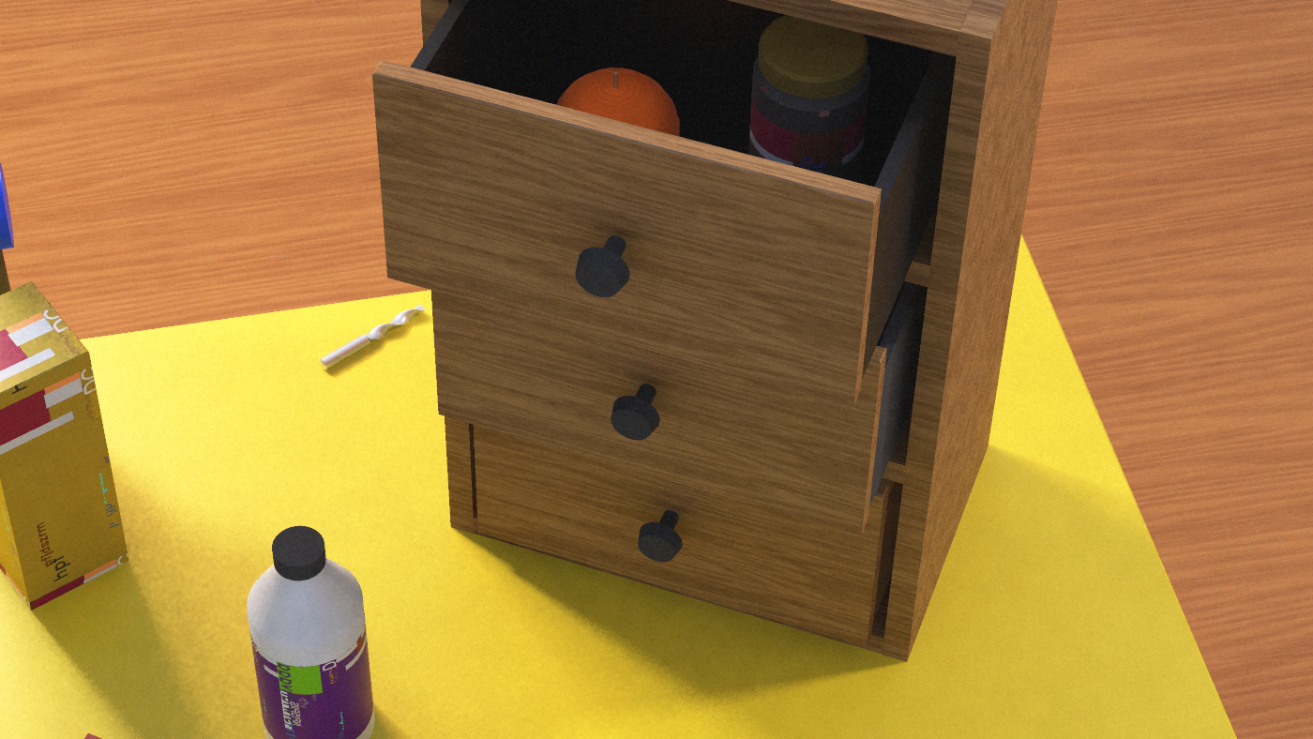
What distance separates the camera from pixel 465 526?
185.2 centimetres

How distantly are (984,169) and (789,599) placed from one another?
1.202 feet

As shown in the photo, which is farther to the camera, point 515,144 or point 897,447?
point 897,447

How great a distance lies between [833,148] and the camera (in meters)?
1.52

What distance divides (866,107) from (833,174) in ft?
0.13

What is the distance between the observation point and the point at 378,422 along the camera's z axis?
1919 millimetres

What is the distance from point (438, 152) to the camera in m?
1.44

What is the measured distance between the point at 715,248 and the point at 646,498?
0.36 m

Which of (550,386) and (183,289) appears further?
(183,289)

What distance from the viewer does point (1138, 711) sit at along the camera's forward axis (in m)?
1.77

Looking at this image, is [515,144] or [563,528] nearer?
[515,144]

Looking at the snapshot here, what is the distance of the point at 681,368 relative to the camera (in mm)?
1574

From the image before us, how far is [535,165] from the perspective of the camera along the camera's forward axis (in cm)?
142.1

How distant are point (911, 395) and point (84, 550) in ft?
1.75

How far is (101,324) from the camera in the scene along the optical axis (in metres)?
2.90

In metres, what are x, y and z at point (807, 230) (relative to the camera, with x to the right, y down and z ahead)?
(0.074, -0.068, 1.387)

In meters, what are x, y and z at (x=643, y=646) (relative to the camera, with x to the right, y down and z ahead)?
(-0.008, 0.175, 1.795)

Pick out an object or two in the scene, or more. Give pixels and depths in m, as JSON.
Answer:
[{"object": "bottle", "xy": [309, 643], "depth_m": 1.641}]
